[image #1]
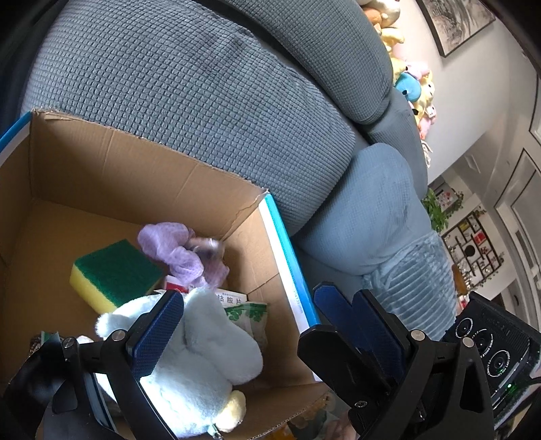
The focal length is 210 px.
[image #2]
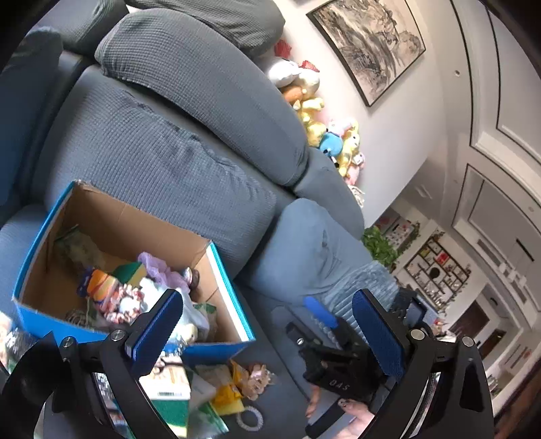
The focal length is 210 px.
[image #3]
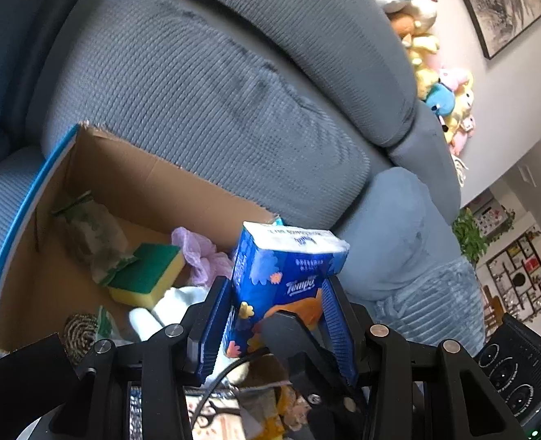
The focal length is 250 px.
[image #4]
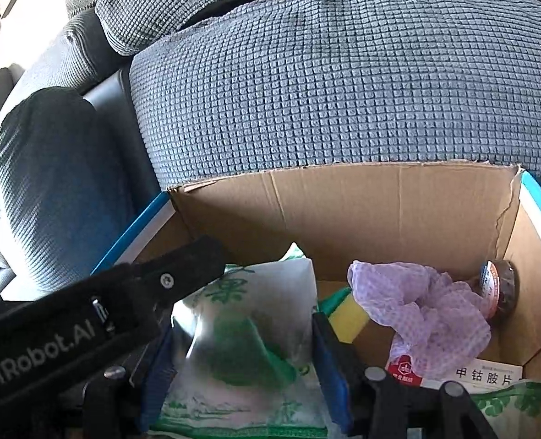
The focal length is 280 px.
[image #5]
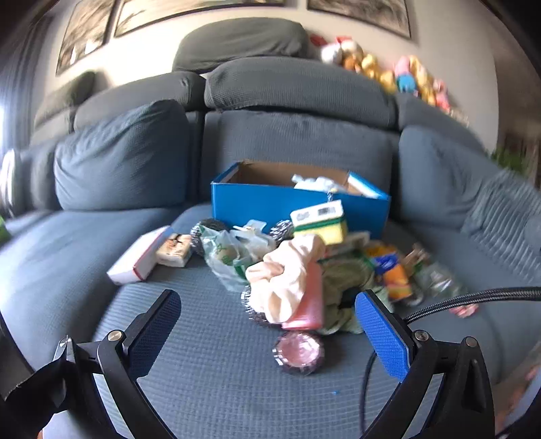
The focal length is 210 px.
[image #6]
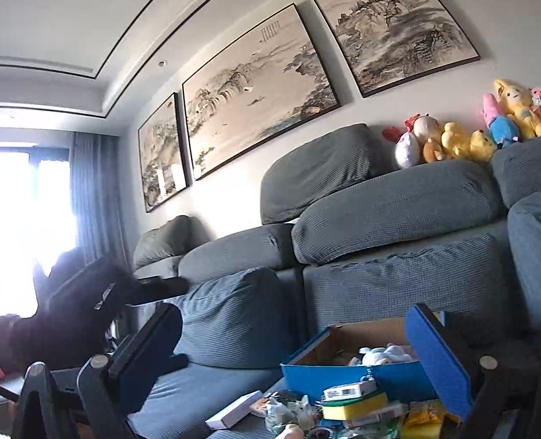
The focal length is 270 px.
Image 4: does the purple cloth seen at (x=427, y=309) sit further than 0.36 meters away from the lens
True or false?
False

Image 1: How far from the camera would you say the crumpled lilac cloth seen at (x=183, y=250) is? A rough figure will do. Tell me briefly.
Roughly 0.20 meters.

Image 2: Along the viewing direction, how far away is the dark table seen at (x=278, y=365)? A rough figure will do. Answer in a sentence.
I'd estimate 0.44 meters.

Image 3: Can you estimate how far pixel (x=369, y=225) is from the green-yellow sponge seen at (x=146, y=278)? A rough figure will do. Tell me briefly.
Approximately 0.46 meters.

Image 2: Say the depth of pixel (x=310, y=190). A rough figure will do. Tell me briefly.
0.70 meters from the camera.

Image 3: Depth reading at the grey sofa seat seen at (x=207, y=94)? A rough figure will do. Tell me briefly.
Approximately 0.26 meters.

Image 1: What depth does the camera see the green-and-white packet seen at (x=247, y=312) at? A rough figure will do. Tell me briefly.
0.20 meters or so.

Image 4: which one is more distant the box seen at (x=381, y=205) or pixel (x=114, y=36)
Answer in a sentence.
Pixel (x=114, y=36) is more distant.

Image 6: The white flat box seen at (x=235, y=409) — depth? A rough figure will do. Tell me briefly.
Estimated at 0.47 meters.

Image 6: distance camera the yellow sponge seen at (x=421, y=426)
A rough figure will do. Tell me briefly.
0.25 meters from the camera.

